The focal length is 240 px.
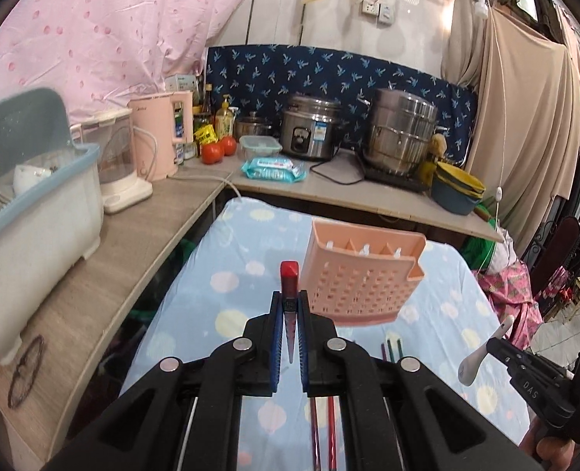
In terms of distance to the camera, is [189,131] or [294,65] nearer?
[189,131]

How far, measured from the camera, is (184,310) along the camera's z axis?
0.333 metres

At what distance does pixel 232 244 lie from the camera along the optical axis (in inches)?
18.72

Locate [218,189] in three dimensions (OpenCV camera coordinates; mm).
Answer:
(-186, -121, 599)

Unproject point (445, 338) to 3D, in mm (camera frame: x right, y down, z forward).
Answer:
(288, 191, 343)

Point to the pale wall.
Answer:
(339, 18)

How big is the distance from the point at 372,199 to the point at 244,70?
91.6 centimetres

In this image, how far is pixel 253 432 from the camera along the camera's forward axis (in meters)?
0.207

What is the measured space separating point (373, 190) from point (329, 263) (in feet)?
1.972

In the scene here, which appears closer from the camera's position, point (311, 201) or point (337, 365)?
point (337, 365)

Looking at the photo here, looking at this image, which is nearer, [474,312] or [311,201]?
[474,312]

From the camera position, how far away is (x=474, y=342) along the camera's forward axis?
334mm

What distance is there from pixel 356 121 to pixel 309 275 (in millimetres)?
1062

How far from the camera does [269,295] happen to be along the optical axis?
0.385 meters

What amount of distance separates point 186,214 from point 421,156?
85.7 cm

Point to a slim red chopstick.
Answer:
[290, 278]

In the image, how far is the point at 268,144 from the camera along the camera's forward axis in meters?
0.851

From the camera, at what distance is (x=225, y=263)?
0.428 m

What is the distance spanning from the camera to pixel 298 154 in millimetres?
919
